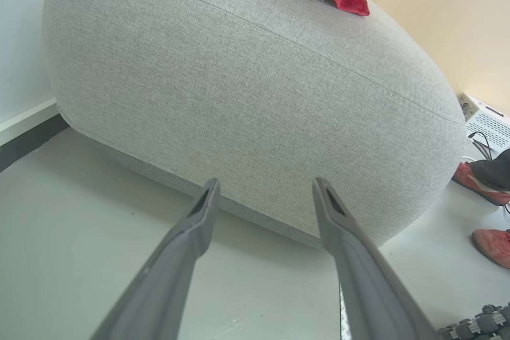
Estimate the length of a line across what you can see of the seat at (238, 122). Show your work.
Actual size ≈ 49.4 cm
Opposite edges: (67, 122), (464, 122)
Size in the image = 464 - 67 = 397 px
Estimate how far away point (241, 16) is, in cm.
22.4
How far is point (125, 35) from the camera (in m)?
0.227
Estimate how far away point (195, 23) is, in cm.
22.1
